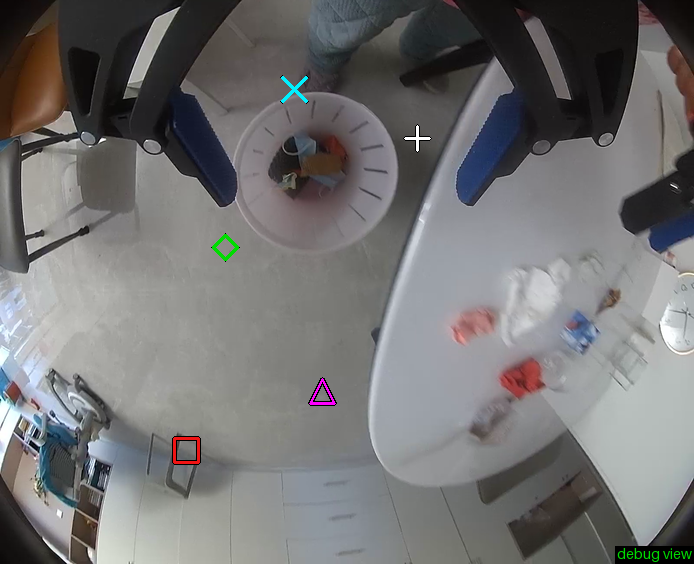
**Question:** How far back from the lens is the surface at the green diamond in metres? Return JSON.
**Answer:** {"result_m": 0.903}

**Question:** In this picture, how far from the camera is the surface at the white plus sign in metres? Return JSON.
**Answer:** {"result_m": 0.841}

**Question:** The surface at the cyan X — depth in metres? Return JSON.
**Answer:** {"result_m": 0.707}

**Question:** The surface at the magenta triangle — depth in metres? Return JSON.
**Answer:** {"result_m": 1.300}

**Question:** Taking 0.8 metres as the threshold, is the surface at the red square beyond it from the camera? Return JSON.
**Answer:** {"result": true}

